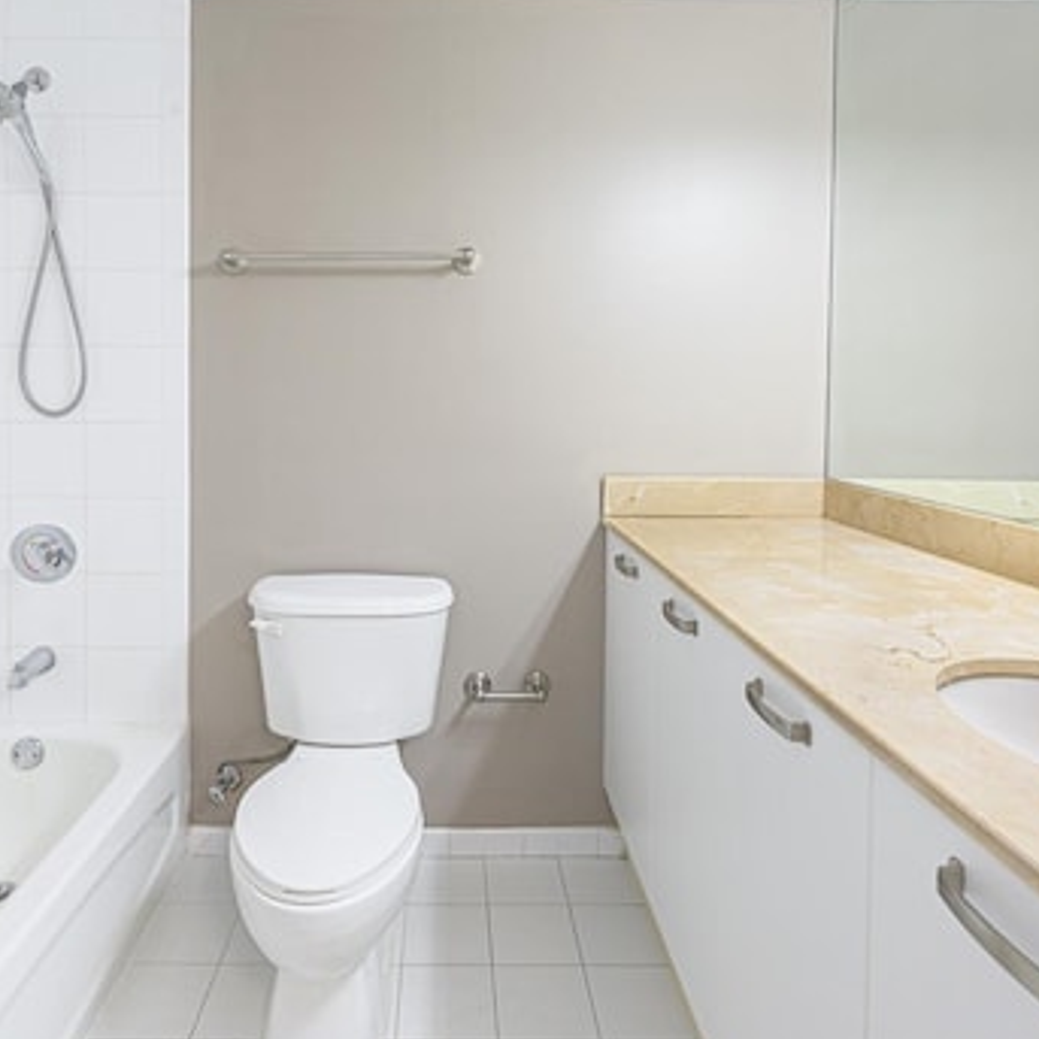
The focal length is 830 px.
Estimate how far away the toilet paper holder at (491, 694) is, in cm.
195.6
